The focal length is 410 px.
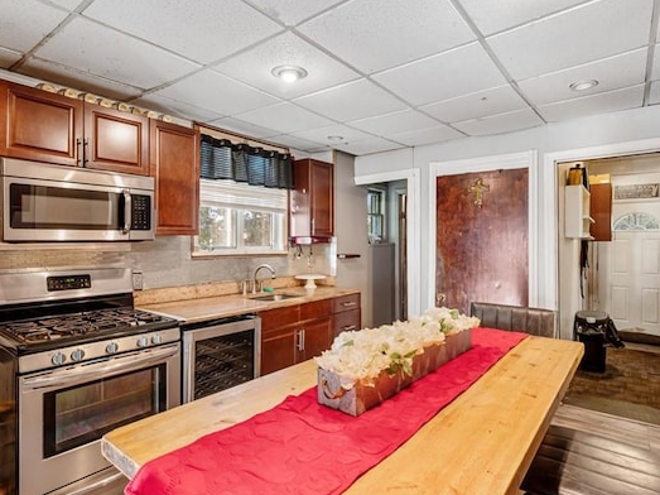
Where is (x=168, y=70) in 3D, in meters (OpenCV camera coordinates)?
(-0.95, -1.04, 2.37)

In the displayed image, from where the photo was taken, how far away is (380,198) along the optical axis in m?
5.85

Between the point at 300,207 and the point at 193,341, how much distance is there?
2.05 meters

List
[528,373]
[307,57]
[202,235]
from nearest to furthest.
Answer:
[528,373]
[307,57]
[202,235]

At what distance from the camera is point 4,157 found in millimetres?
2113

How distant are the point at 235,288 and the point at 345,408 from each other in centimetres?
263

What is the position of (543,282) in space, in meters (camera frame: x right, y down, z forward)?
(1.85, 0.30, 3.63)

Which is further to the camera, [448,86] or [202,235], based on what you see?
[202,235]

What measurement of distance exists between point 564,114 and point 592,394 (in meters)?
2.51

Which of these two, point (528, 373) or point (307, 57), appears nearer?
point (528, 373)

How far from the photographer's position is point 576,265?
4.86 meters

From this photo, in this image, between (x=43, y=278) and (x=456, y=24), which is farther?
(x=43, y=278)

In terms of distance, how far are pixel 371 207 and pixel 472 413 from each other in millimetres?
4494

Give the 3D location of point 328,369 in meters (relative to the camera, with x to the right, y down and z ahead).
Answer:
(-0.01, 0.40, 1.34)

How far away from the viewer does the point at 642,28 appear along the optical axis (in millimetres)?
1966

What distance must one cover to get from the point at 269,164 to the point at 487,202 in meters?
2.14

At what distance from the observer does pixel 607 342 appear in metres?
4.33

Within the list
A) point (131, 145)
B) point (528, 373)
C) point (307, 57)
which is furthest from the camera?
point (131, 145)

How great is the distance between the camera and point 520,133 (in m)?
3.74

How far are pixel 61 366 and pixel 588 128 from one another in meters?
4.00

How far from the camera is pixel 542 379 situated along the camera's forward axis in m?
1.74

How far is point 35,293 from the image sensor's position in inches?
94.9

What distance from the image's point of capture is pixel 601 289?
6048 millimetres
